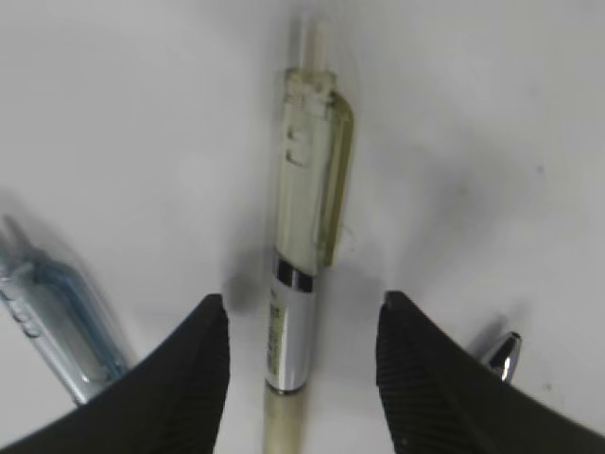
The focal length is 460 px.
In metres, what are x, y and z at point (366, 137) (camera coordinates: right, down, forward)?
(0.014, -0.016, 0.106)

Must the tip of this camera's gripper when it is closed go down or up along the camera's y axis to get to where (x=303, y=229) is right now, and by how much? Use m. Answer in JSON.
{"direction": "up", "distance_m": 0.021}

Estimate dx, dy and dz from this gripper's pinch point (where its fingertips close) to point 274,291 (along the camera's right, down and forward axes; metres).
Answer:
(-0.006, -0.005, -0.004)

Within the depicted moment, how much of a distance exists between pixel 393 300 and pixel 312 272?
0.066 ft

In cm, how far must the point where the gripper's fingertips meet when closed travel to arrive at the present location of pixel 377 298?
2.1

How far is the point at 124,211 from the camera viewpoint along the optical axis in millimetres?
115

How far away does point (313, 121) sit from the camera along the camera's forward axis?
0.322ft

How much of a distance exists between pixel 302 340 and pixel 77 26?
8.9 centimetres

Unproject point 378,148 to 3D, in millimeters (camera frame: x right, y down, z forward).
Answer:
(17, -14, 107)

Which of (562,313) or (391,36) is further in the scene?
(562,313)

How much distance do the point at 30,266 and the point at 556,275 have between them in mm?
134

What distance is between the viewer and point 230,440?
0.485ft

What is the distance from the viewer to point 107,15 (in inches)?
3.80

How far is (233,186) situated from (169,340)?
0.038 m

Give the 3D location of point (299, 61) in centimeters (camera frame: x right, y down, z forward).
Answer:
(-0.1, -3.1, 9.9)

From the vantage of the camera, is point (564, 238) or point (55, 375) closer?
point (564, 238)

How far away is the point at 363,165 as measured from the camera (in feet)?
0.357

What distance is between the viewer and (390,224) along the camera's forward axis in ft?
0.379

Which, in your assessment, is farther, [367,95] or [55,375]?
[55,375]

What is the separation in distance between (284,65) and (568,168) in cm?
7.0

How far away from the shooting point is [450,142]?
4.19 inches

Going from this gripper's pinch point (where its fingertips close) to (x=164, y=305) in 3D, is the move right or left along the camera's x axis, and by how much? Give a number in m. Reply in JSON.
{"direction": "left", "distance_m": 0.037}

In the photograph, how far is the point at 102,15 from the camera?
96 millimetres

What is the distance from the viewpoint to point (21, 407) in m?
0.143

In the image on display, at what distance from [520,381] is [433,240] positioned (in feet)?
0.182
